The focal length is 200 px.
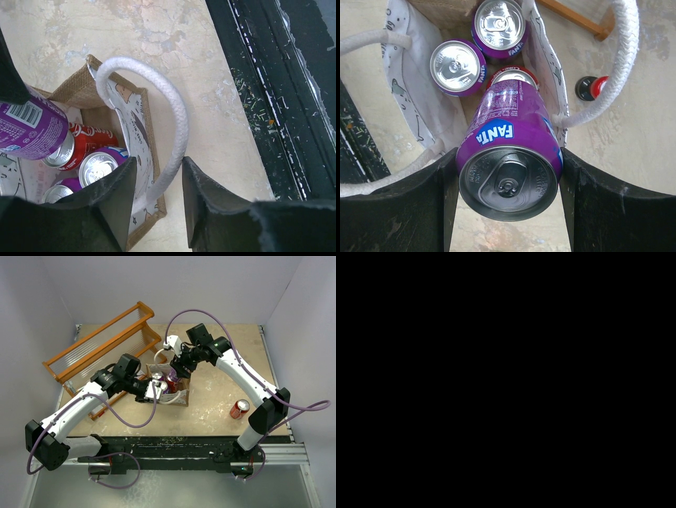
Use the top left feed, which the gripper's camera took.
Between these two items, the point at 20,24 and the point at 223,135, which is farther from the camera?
the point at 20,24

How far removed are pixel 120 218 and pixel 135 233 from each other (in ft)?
0.52

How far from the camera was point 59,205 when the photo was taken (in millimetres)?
62

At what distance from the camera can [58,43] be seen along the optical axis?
0.41m

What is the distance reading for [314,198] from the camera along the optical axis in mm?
288

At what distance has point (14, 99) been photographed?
15.0 centimetres

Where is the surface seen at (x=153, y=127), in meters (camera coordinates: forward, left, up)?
(0.352, 0.030, 0.001)

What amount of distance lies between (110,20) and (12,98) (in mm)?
308

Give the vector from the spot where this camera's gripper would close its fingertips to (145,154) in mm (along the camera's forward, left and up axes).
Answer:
(110, 23, -9)

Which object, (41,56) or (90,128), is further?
(41,56)

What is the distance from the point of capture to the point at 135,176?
0.448ft

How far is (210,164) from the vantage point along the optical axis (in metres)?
0.33

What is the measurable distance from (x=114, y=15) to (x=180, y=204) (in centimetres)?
36.9

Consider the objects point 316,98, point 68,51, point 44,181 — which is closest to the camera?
point 44,181

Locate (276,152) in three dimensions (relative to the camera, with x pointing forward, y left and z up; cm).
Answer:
(32.3, -16.7, -3.9)

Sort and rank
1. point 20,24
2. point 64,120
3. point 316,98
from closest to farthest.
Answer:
point 64,120 < point 316,98 < point 20,24

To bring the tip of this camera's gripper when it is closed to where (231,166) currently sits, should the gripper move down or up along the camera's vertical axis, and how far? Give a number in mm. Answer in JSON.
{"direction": "down", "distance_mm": 36}

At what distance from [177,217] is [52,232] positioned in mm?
309

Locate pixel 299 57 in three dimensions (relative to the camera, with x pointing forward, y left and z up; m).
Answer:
(0.306, -0.195, 0.106)

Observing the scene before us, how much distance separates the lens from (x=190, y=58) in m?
0.35

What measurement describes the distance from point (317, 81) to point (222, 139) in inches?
6.34

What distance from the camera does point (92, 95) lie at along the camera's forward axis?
268 millimetres

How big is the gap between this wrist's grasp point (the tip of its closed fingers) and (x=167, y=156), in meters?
0.20

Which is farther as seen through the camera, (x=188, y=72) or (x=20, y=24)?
(x=20, y=24)

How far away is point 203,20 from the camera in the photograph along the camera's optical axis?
0.35m

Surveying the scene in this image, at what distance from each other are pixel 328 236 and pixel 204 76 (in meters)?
0.33

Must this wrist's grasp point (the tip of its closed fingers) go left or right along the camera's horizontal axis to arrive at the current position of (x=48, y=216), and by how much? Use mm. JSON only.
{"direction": "left", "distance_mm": 18}
